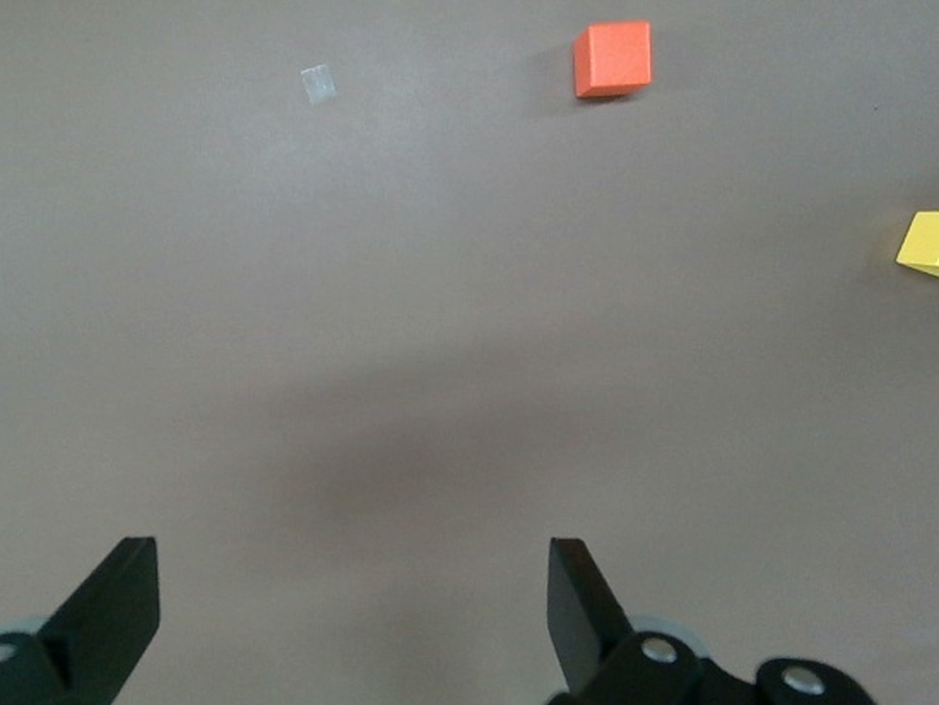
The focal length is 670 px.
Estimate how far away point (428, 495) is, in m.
0.627
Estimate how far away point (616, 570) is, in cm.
63.9
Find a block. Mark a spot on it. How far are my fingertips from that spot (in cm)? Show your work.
Where the fingertips would meet: pixel (355, 552), depth: about 16.4 cm
Block: pixel (614, 67), depth: about 52.4 cm
Forward = object depth - fingertip depth = 52.4 - 16.4 = 36.0 cm
Right of the fingertips: about 18.3 cm
Down from the fingertips: about -24.8 cm
Distance = sqrt(forward^2 + right^2 + down^2) = sqrt(36.0^2 + 18.3^2 + (-24.8)^2) = 47.4 cm
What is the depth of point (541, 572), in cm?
63.9
